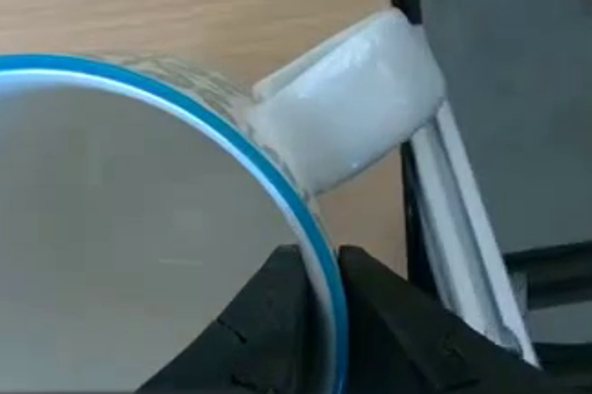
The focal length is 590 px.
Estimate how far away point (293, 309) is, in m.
0.078
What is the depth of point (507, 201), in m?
1.049
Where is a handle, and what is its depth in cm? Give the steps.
Pixel: (348, 99)
Edges: (317, 48), (382, 153)
Size in pixels = √((382 − 317)² + (153 − 48)²) = 123 px
Real size ≈ 2.2 cm
Distance = focal length × real size ÷ size in pixels = 590 × 2.2 ÷ 123 = 10.6 cm
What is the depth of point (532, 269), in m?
0.288
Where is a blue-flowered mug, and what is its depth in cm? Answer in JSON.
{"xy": [44, 208], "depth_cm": 12.5}
